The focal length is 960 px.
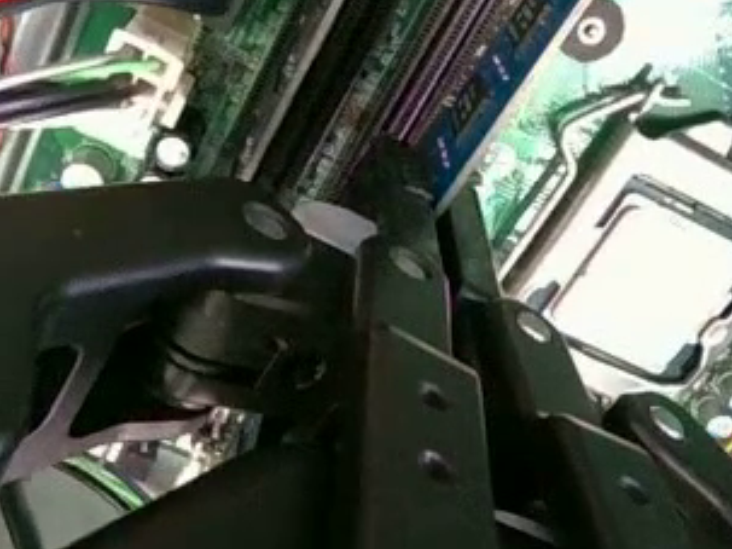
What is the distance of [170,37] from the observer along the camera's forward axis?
0.155 metres

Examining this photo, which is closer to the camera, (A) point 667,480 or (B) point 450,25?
(A) point 667,480

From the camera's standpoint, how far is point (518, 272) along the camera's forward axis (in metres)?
0.191

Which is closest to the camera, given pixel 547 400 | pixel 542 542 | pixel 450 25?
pixel 542 542

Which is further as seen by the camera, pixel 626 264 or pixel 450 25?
pixel 626 264

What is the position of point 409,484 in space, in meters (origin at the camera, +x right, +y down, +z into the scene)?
(0.004, 0.018, 0.082)

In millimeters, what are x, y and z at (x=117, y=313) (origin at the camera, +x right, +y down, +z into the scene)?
(-26, 4, 99)

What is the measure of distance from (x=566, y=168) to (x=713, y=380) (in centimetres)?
5.9

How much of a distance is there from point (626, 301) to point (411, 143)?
0.185ft

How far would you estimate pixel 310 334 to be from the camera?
0.373 ft

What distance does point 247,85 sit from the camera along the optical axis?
17.4 centimetres

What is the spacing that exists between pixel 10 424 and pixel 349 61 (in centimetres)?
10.9

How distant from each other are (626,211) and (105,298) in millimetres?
117

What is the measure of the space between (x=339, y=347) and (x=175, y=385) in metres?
0.020

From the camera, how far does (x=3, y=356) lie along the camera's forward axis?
7.9 centimetres

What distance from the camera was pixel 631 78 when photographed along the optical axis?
176 millimetres

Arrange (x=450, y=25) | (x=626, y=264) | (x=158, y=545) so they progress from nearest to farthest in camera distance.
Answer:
(x=158, y=545) → (x=450, y=25) → (x=626, y=264)

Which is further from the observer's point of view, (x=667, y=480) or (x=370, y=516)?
(x=667, y=480)

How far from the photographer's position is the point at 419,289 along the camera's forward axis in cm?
12.1

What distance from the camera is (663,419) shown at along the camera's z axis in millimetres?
127

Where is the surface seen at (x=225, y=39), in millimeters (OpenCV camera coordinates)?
(-25, -42, 171)

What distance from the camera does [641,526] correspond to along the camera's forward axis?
0.092 metres
